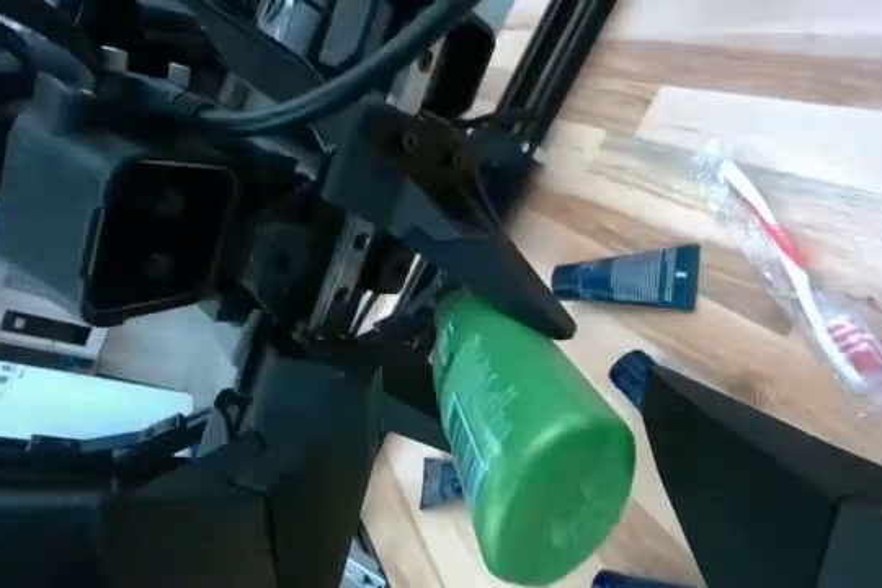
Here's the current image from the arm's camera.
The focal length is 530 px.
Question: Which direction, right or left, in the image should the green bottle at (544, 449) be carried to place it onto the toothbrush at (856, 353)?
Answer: right

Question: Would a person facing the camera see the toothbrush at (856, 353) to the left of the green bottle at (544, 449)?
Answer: yes

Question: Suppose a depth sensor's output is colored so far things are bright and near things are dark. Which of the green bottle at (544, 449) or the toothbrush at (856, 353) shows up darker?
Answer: the green bottle

